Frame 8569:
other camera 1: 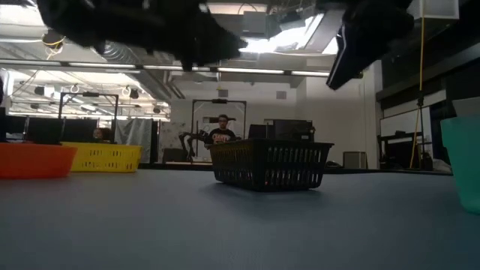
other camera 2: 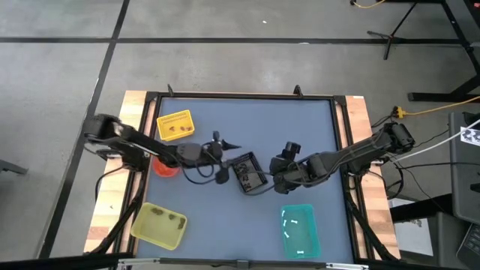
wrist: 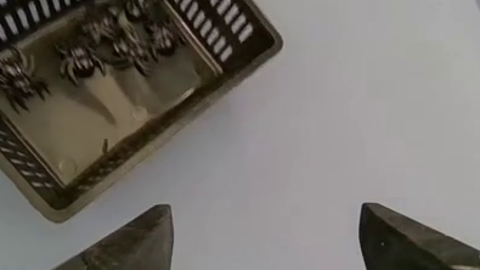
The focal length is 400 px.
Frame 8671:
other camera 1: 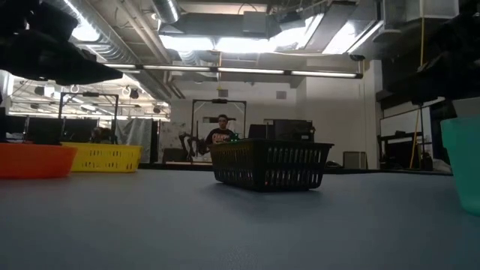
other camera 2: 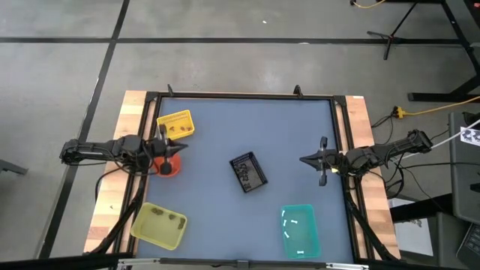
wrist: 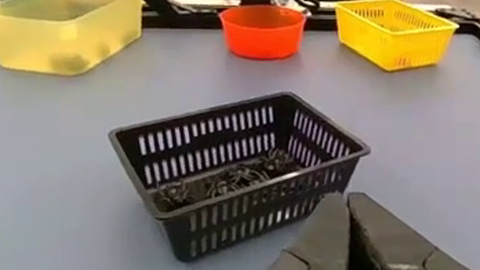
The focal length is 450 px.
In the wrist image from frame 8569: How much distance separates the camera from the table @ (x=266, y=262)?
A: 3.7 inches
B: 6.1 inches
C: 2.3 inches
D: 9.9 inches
D
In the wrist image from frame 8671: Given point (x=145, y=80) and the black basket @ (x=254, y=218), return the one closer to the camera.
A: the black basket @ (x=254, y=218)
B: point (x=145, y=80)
A
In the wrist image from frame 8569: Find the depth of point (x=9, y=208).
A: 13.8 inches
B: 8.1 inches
B
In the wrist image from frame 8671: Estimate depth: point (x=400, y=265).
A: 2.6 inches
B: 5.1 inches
A
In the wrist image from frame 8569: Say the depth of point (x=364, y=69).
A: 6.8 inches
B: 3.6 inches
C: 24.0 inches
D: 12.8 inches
D
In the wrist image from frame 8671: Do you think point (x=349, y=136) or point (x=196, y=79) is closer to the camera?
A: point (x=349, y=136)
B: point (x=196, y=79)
A
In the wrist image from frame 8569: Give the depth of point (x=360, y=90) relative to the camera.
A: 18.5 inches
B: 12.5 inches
B
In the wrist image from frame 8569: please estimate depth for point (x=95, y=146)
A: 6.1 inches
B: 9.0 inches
B
